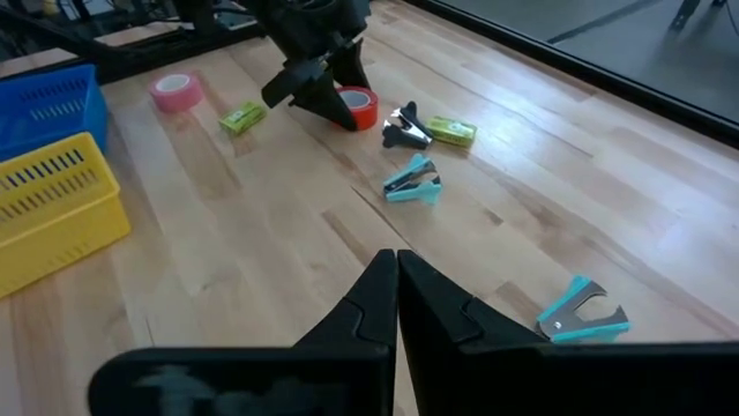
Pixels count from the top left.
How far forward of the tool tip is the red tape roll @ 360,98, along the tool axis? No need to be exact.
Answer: About 38 cm.
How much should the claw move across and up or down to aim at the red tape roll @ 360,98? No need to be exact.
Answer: Just 2 cm left and 2 cm up.
